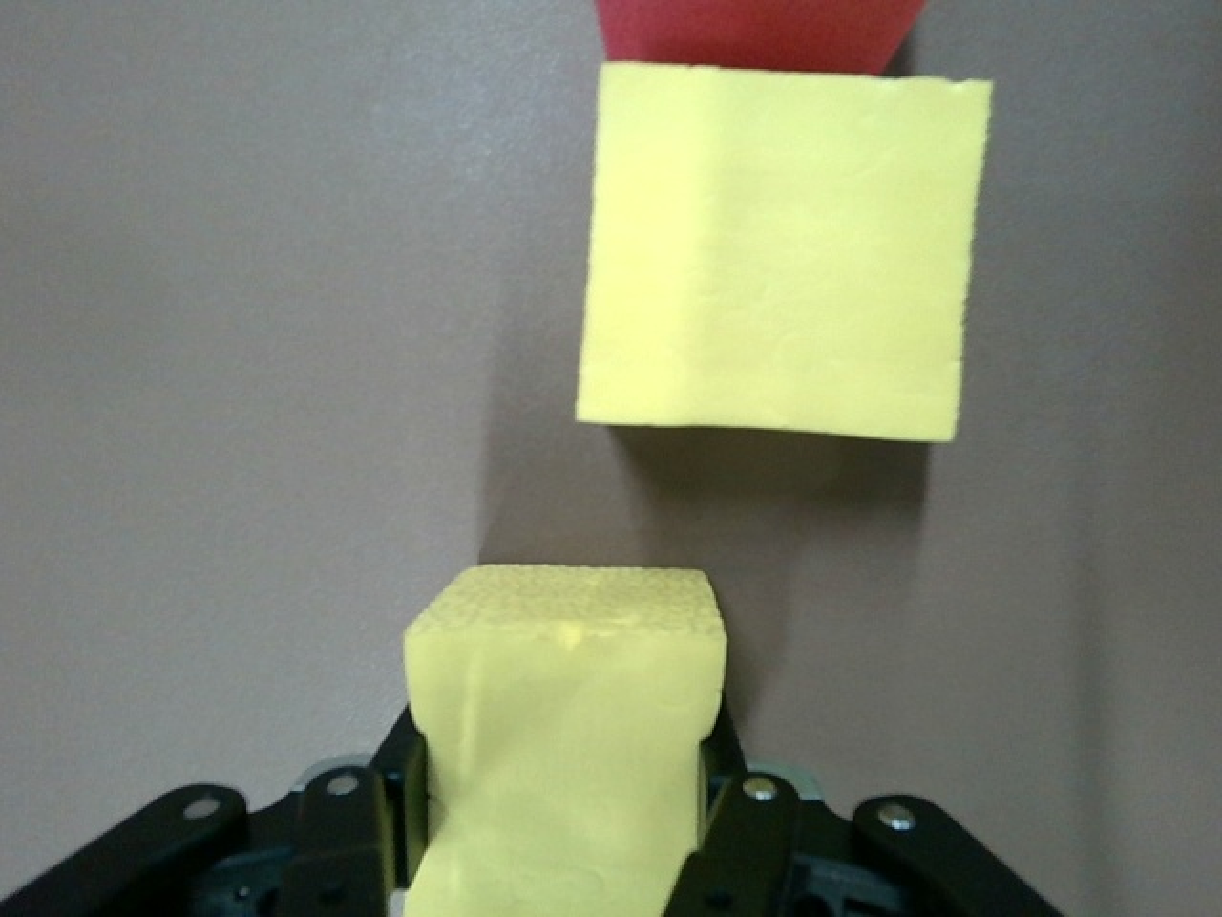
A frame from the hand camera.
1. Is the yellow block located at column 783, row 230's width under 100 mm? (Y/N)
Y
